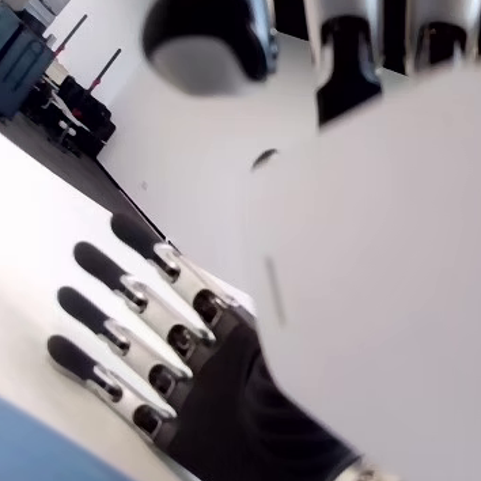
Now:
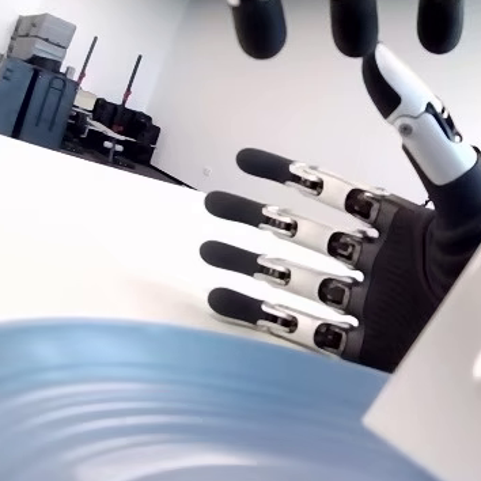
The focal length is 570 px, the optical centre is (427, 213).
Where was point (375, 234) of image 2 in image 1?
[213, 338]
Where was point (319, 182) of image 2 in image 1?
[177, 271]
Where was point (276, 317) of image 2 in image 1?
[104, 382]
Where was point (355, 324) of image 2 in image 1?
[173, 415]
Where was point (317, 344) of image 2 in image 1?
[135, 421]
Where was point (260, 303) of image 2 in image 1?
[93, 364]
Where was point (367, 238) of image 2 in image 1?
[205, 340]
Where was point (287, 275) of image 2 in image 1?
[127, 346]
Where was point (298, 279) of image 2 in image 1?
[135, 353]
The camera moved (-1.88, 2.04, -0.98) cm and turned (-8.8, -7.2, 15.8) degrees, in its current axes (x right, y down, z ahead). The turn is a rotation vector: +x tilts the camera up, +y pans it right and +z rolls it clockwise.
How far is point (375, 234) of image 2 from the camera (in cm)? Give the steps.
Same point in image 1: (213, 338)
Lens distortion: too large to triangulate
Estimated depth ≈ 19.2 cm
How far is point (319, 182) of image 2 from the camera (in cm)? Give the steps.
Same point in image 1: (177, 271)
Lens distortion: too large to triangulate
Estimated depth ≈ 19.5 cm
